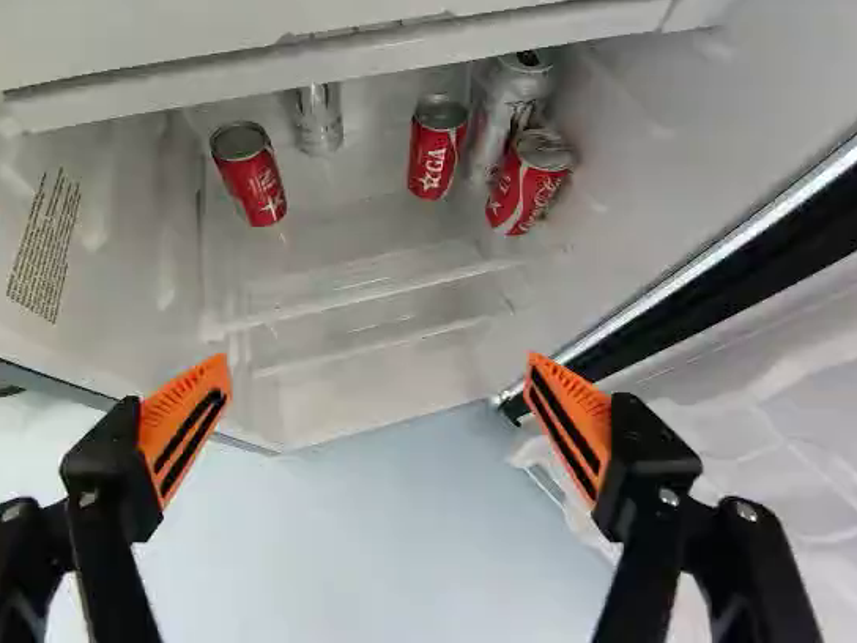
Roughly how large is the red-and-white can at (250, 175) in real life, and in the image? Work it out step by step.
Physical span: about 10.7 cm
Opposite edges: (233, 122), (267, 224)
Span in the image = sqrt((267 - 233)^2 + (224 - 122)^2) = 108 px
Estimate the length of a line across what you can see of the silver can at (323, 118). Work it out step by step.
Physical span: about 5.4 cm
Opposite edges: (296, 121), (341, 117)
Span in the image = sqrt((341 - 296)^2 + (121 - 117)^2) = 45 px
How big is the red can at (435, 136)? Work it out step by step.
Physical span: about 10.9 cm
Opposite edges: (421, 197), (446, 96)
Span in the image = sqrt((446 - 421)^2 + (197 - 96)^2) = 104 px
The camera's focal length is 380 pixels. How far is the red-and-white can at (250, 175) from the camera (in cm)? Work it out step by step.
Distance from the camera = focal length * physical span / span in the image = 380 * 10.7 / 108 = 37.6 cm
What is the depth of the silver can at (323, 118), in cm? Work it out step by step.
Distance from the camera = focal length * physical span / span in the image = 380 * 5.4 / 45 = 45.6 cm
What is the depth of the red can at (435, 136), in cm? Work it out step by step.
Distance from the camera = focal length * physical span / span in the image = 380 * 10.9 / 104 = 39.8 cm
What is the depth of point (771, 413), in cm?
22.2
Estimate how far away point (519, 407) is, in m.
0.648
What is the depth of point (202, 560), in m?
0.590
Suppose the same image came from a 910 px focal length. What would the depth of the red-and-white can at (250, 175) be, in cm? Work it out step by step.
Distance from the camera = focal length * physical span / span in the image = 910 * 10.7 / 108 = 90.2 cm
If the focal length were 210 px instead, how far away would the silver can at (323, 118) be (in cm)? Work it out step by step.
Distance from the camera = focal length * physical span / span in the image = 210 * 5.4 / 45 = 25.2 cm
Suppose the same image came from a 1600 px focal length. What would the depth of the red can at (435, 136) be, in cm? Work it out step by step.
Distance from the camera = focal length * physical span / span in the image = 1600 * 10.9 / 104 = 167.7 cm
